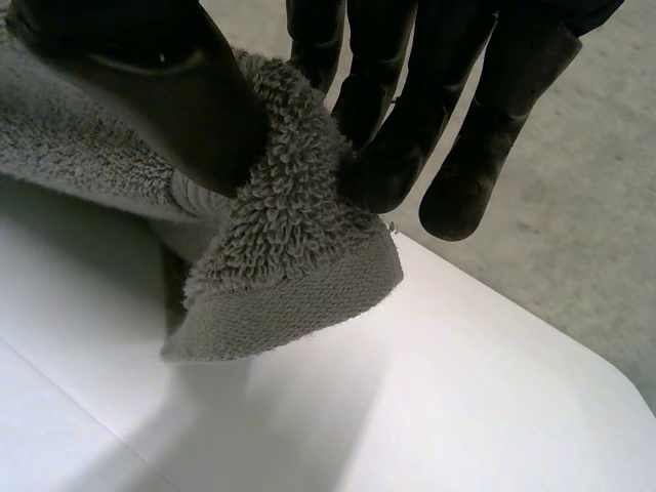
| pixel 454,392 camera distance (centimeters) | 32.6 |
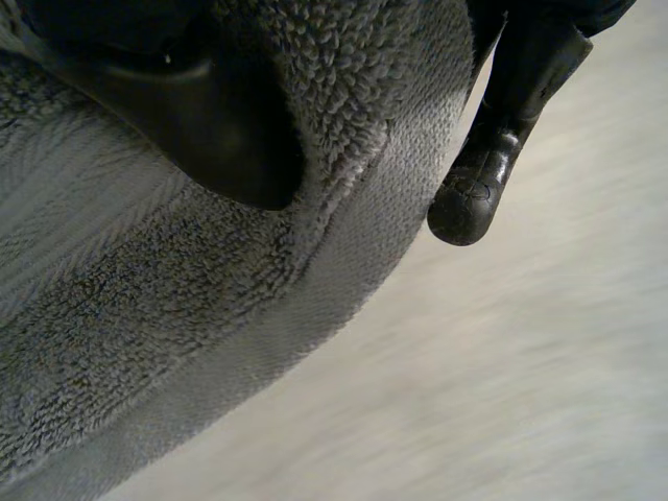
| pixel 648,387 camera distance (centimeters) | 60.3 |
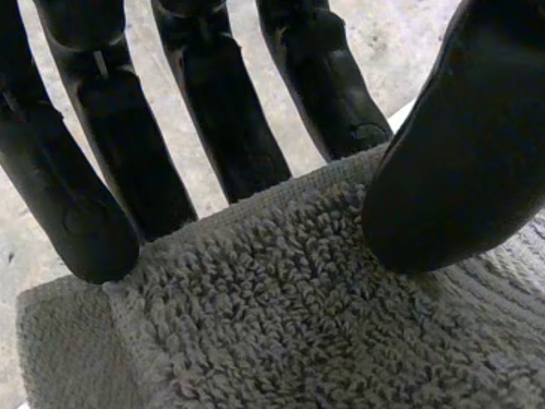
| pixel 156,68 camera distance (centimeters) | 52.1 |
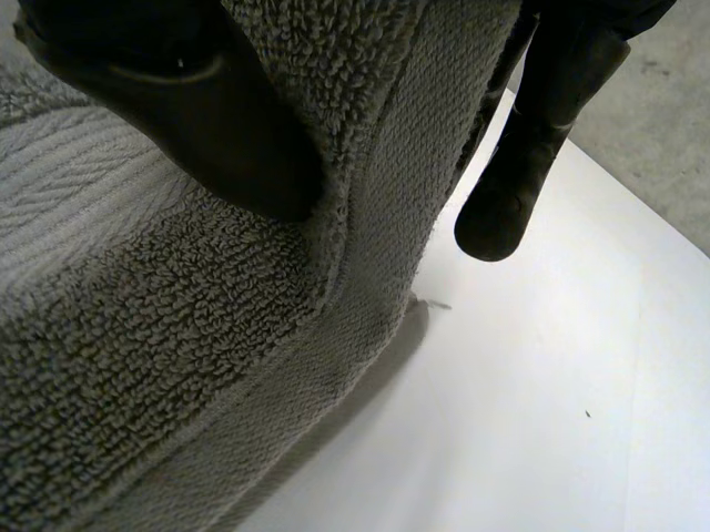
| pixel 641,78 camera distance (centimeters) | 47.2 |
